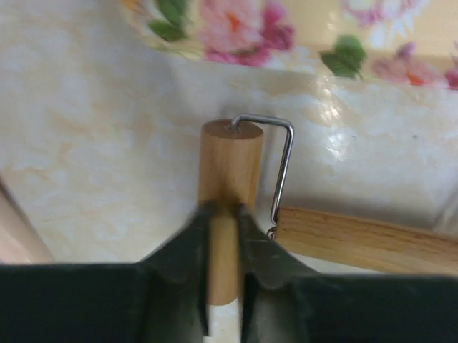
| the floral tray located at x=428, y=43 distance from lens | 127 mm |
| the wooden roller located at x=230, y=146 distance along gripper axis | 13 mm |
